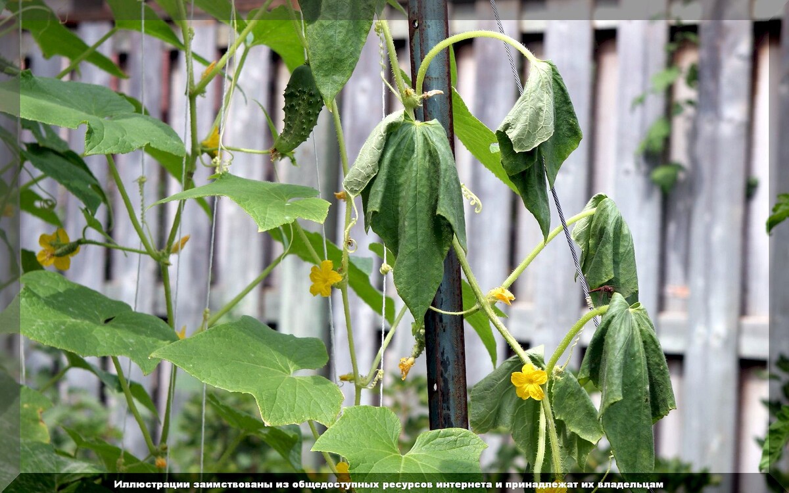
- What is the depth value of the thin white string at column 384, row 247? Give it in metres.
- Approx. 1.140 m
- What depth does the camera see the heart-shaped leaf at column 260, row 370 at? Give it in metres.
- Approx. 1.026 m
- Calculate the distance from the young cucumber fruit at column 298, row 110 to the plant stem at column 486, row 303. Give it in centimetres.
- Approx. 26.7 cm
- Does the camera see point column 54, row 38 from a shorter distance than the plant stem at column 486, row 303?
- No
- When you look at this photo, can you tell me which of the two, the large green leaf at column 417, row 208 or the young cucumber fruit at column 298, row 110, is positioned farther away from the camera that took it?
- The young cucumber fruit
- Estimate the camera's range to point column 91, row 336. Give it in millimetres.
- Approx. 1085 mm
